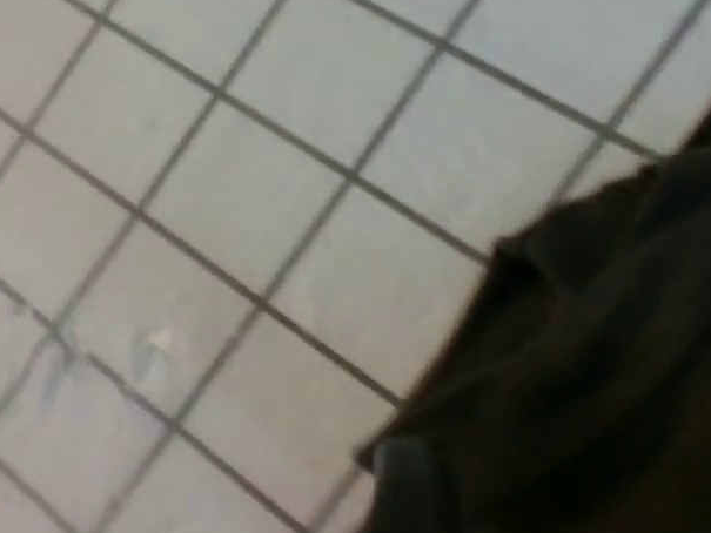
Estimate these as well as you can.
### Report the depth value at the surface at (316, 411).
approximately 10.0 inches

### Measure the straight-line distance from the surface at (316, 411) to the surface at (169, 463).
approximately 1.6 inches

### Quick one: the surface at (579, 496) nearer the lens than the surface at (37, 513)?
yep

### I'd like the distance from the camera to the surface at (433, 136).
approximately 9.9 inches

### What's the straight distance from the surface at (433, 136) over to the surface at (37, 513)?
approximately 5.5 inches

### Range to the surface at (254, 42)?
approximately 10.7 inches

